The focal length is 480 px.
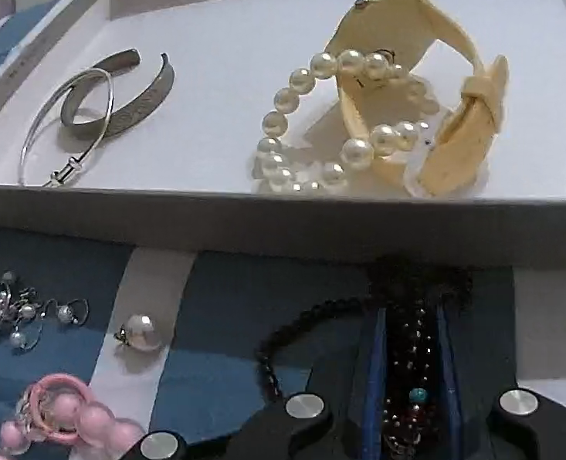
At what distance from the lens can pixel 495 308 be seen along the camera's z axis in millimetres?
120

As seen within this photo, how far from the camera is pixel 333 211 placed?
11.7 centimetres

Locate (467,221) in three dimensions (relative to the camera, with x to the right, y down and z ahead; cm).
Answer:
(4.4, -0.2, 10.8)

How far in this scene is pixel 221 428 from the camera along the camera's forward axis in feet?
0.409

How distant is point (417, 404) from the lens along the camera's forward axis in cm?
10.1

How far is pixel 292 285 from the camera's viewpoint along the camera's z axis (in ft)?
0.473

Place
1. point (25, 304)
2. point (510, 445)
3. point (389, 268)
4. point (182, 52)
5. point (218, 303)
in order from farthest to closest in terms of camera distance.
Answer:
point (182, 52), point (25, 304), point (218, 303), point (389, 268), point (510, 445)

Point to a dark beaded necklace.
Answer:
(405, 365)

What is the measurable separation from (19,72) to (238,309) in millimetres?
217

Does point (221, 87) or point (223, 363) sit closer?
point (223, 363)

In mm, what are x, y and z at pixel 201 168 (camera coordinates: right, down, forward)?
(-32, -23, 185)

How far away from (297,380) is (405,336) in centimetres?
3.4

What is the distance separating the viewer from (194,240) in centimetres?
15.3

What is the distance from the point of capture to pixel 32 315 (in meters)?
0.168

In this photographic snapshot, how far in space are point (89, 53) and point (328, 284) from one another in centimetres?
24.6

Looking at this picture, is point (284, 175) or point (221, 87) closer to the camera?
point (284, 175)

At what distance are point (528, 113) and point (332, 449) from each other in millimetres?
140

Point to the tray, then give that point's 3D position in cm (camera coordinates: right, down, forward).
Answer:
(327,226), at (1.2, -0.1, 12.4)

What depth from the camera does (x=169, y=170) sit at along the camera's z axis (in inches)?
7.51
